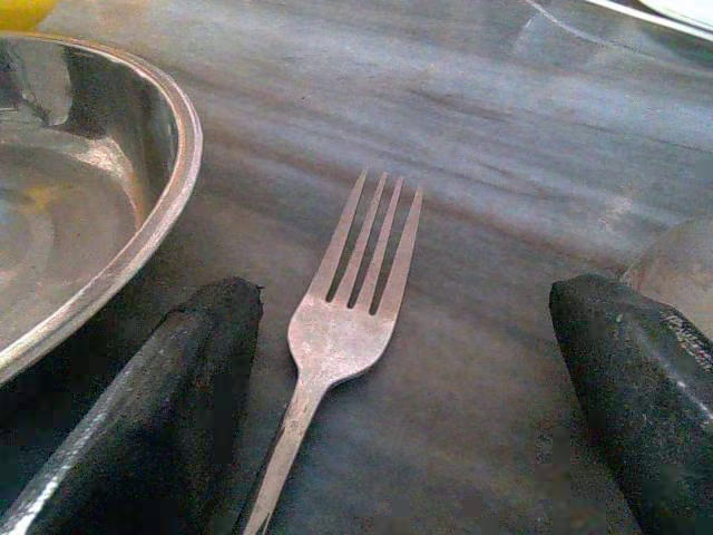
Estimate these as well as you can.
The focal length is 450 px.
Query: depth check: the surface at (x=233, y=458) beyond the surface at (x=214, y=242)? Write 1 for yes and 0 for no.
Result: 0
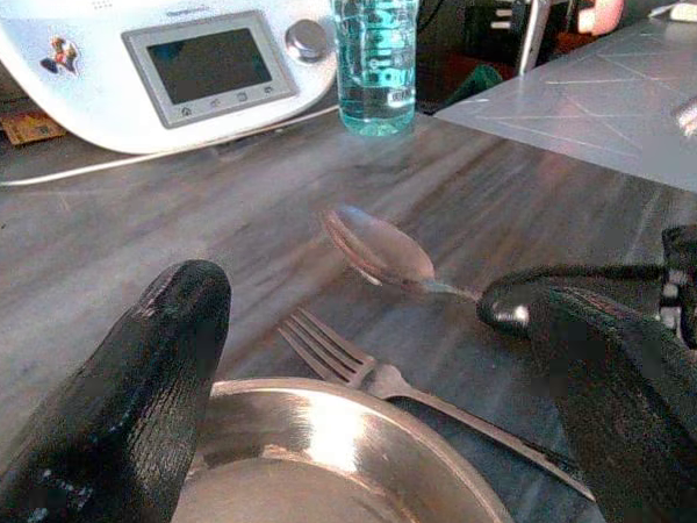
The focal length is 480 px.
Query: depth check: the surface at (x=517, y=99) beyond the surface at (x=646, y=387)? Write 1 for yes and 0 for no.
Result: 1
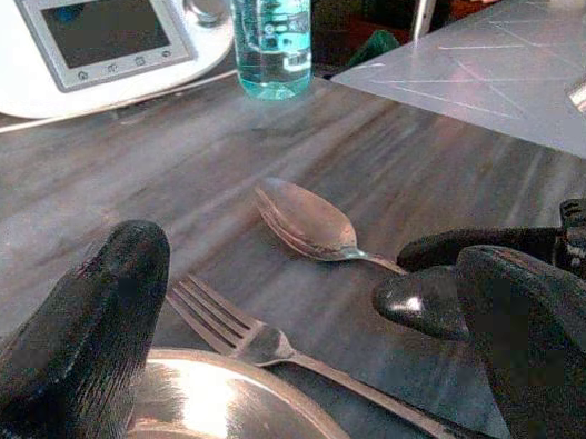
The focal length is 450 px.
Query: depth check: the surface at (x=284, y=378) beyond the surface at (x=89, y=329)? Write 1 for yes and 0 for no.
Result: 1
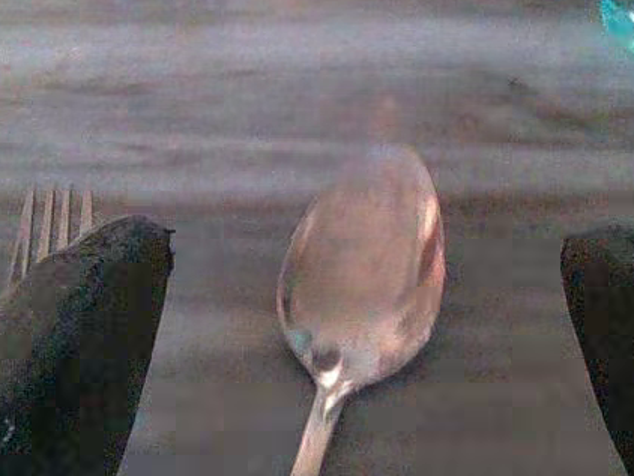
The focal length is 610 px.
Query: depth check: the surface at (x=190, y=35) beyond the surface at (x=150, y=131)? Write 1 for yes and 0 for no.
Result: 1
